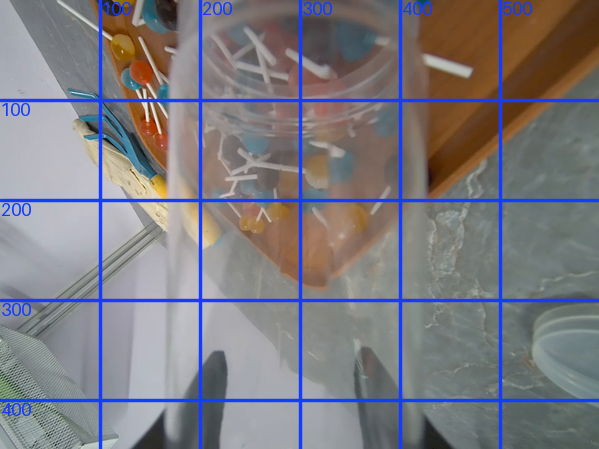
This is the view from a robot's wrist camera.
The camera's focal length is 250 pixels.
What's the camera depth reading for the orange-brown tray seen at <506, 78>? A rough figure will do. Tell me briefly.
0.08m.
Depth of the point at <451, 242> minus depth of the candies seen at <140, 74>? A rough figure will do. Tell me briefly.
Looks like -0.05m.
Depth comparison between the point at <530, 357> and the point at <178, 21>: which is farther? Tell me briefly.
The point at <530, 357> sits farther back.
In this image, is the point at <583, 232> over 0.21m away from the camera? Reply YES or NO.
NO.
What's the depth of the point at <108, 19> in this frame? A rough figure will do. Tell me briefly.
Maybe 0.17m.
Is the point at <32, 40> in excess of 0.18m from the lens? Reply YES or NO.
YES.
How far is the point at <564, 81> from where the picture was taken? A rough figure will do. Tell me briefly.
Somewhere near 0.07m.
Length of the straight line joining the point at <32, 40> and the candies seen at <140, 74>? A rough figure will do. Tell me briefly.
roughly 0.29m
